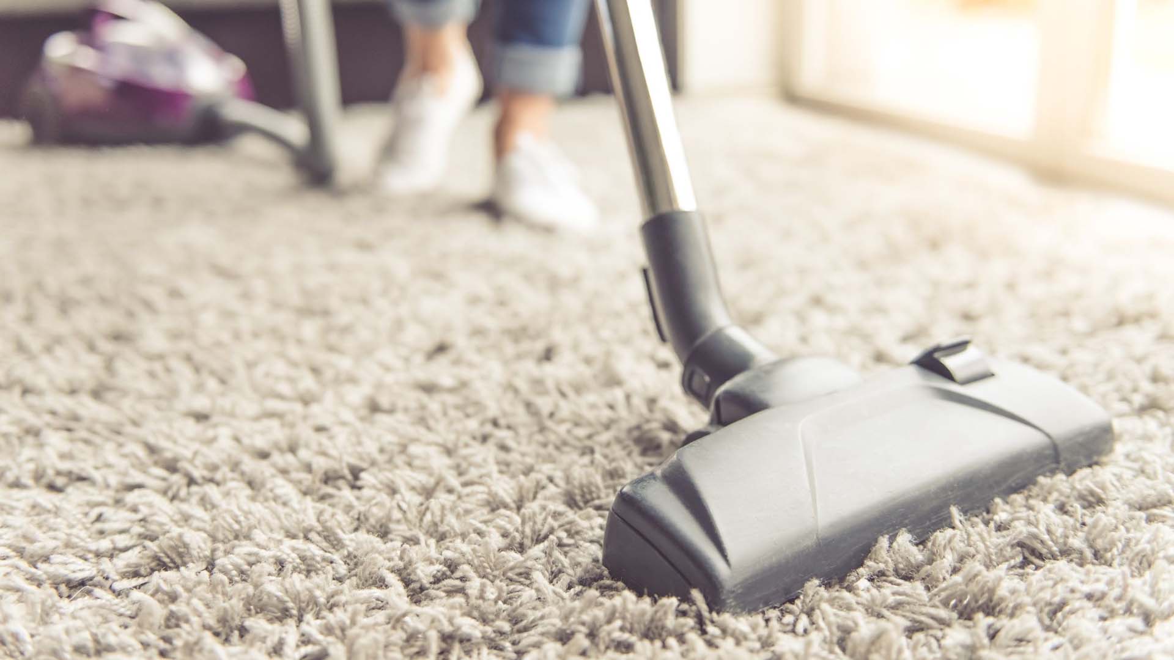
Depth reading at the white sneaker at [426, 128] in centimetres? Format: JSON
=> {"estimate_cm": 169}
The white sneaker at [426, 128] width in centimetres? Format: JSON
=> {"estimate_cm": 9}
